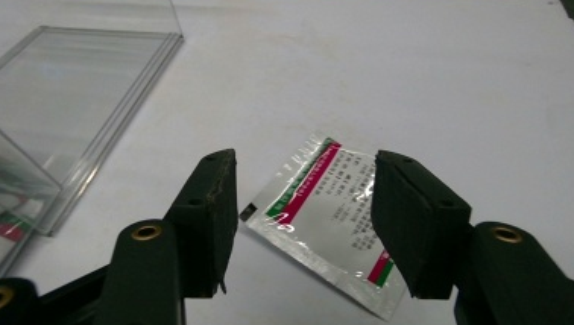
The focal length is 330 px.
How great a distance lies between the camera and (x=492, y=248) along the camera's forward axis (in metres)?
0.066

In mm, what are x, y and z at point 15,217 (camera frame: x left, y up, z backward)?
(140, -29, -166)

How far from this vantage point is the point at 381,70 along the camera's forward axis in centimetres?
24.4

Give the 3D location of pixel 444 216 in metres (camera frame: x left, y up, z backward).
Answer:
(-0.034, -0.012, -0.073)

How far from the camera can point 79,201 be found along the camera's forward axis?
188 millimetres

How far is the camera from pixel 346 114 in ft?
0.717

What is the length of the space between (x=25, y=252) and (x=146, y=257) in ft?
0.524

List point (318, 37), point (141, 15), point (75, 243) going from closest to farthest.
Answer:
point (75, 243)
point (318, 37)
point (141, 15)

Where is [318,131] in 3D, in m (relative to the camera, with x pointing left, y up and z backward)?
(-0.020, 0.020, -0.211)

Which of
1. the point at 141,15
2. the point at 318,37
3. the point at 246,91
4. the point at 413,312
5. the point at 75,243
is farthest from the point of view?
the point at 141,15

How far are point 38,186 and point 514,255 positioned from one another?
0.205 m

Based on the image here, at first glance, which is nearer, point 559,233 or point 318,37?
point 559,233

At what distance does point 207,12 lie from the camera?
30.7cm

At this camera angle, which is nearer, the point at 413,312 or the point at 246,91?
the point at 413,312

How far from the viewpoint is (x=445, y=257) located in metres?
0.076

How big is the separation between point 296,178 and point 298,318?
0.075 m

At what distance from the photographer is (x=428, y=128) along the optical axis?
0.209 meters

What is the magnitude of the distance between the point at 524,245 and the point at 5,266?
21.1cm

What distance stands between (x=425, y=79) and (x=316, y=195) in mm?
124

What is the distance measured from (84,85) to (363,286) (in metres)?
0.247

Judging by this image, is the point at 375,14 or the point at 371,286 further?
the point at 375,14

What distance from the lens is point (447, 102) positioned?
0.221 meters

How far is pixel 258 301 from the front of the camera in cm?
15.1
